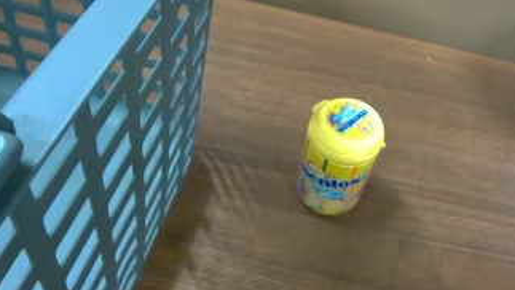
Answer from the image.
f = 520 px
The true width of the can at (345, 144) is 5 cm.
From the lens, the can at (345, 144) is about 37 cm away.
